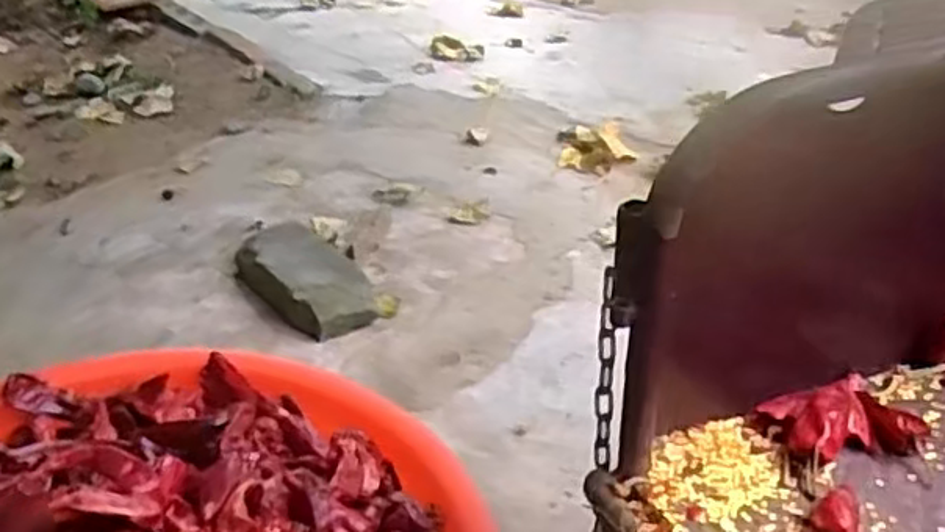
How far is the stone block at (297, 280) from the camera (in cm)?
136.0
